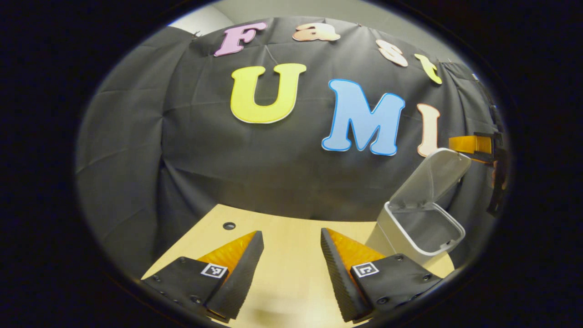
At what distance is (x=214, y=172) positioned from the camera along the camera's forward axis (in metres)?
0.621

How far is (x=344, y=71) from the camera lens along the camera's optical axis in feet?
1.488

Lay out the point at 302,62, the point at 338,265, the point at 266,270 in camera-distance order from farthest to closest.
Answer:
the point at 302,62, the point at 266,270, the point at 338,265

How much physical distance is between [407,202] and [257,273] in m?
0.512

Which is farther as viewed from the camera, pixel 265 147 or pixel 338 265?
pixel 265 147

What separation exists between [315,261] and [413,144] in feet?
2.296

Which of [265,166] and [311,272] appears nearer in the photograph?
[311,272]

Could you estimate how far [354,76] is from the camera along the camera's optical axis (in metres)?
0.453

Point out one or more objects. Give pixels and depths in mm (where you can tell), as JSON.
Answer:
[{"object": "open bin", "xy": [421, 218]}, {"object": "table", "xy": [291, 273], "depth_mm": 358}]

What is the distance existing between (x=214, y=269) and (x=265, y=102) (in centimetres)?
59.4

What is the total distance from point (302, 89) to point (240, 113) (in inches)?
10.74

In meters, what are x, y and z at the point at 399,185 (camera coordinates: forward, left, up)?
(0.548, -0.518, -0.089)

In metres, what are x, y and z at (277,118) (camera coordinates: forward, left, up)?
(0.531, 0.050, 0.219)

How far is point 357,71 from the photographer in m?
0.444

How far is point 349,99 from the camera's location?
1.572 ft

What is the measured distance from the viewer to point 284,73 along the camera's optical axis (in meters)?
0.484

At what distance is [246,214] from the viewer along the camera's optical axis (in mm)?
679

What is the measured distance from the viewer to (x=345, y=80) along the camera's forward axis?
46.3 centimetres
